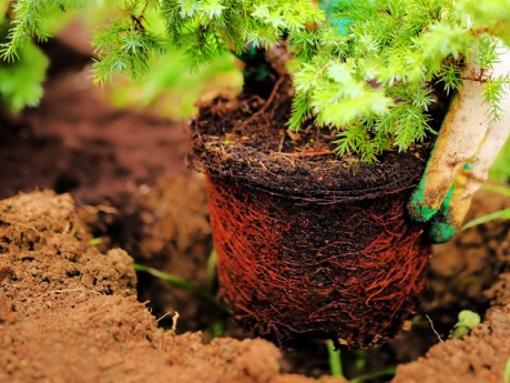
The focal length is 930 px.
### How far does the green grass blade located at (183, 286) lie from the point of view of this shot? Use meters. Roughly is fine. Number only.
0.69

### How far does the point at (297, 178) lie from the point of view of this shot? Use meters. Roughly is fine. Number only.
0.56

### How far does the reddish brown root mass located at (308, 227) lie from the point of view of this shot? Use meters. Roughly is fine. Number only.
0.58

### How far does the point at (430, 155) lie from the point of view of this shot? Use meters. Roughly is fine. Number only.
0.58

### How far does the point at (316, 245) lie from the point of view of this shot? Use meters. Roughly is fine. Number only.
0.58

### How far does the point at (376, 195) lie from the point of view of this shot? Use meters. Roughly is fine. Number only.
0.56

